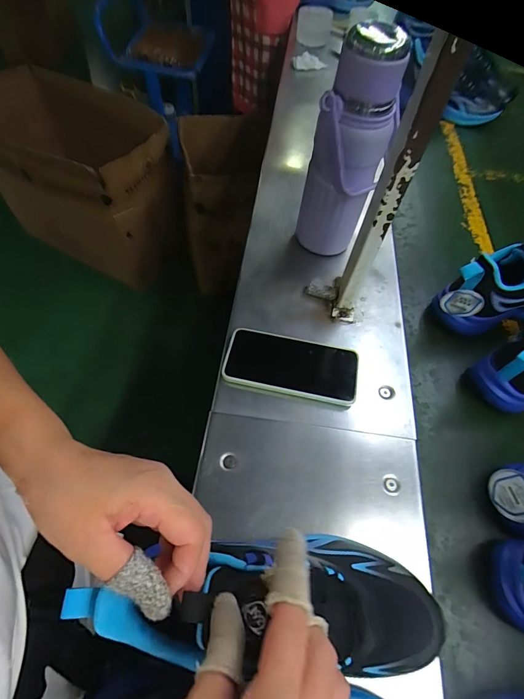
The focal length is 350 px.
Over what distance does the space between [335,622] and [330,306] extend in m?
0.36

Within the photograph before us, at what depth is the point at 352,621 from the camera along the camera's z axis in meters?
0.25

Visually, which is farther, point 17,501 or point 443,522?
point 443,522

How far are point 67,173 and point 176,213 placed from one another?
314mm

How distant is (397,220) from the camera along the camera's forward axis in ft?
2.13

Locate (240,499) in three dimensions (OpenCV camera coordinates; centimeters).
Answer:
(-2.2, 15.3, 36.1)

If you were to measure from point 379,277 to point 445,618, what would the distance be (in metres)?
0.42

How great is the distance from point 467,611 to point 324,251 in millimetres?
469

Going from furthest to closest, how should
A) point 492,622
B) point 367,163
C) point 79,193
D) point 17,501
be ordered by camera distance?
point 79,193
point 367,163
point 492,622
point 17,501

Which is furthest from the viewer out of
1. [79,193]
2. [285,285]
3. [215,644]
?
[79,193]

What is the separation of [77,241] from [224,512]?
1.31 meters

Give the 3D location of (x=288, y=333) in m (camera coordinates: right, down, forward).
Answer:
(0.035, -0.021, 0.468)

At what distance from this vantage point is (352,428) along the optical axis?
1.349ft

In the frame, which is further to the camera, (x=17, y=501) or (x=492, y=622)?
(x=492, y=622)

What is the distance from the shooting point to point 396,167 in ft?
1.07

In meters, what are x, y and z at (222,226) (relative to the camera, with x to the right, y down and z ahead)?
(-0.127, -0.402, 1.154)

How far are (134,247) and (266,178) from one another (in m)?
0.70

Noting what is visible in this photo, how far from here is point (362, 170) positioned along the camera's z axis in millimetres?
430

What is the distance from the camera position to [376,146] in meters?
0.41

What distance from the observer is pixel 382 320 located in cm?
49.7

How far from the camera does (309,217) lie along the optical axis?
53.8cm

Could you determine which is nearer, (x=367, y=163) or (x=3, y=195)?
(x=367, y=163)

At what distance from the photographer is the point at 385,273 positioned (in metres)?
0.55
